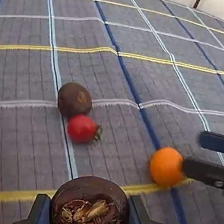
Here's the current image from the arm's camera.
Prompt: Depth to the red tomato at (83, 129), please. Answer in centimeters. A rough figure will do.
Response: The estimated depth of the red tomato at (83, 129) from the camera is 24 centimeters.

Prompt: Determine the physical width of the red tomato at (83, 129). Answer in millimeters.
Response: The width across the red tomato at (83, 129) works out to 31 millimeters.

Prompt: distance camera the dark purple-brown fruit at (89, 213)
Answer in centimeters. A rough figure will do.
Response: The range from the camera to the dark purple-brown fruit at (89, 213) is 11 centimeters.

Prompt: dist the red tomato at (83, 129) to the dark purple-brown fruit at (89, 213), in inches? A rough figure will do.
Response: The red tomato at (83, 129) and the dark purple-brown fruit at (89, 213) are 6 inches apart.

